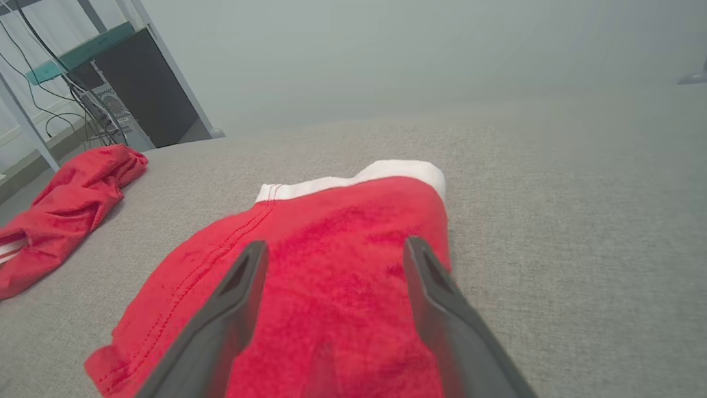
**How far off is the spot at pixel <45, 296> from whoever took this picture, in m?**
about 0.272 meters

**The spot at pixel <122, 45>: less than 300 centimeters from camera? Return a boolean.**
true

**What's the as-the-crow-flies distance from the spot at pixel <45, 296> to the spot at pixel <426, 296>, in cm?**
about 35.2 centimeters

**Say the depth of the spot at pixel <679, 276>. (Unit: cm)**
about 15.3 centimeters

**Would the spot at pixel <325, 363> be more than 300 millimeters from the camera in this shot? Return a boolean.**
false

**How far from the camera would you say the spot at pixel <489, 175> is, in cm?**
about 24.1 centimeters

